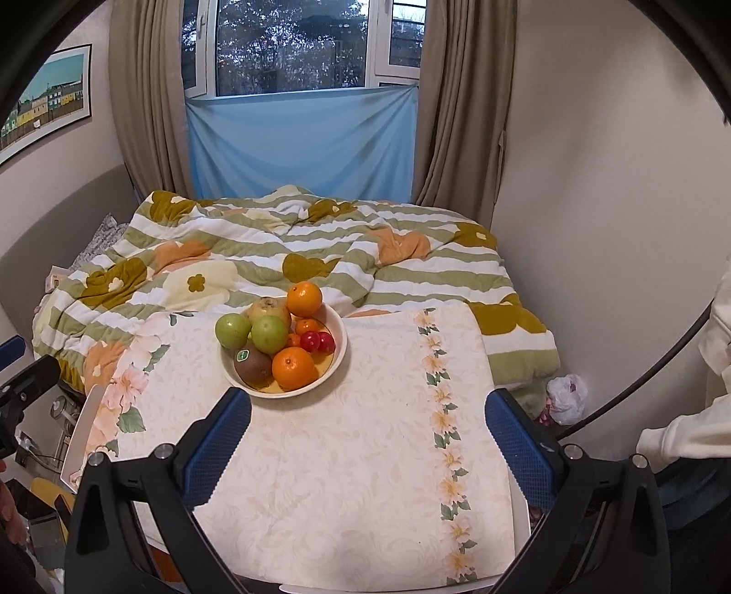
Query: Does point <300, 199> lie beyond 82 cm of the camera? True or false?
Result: True
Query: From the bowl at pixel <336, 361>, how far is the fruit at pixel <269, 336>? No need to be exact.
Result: The distance is about 10 cm.
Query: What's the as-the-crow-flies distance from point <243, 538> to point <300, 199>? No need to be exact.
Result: About 130 cm, straight-line.
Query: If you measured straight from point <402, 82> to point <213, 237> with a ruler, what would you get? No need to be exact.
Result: Around 121 cm.
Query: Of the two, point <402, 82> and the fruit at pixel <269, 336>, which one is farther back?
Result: Point <402, 82> sits farther back.
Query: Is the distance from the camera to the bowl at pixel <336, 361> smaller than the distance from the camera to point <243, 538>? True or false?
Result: False
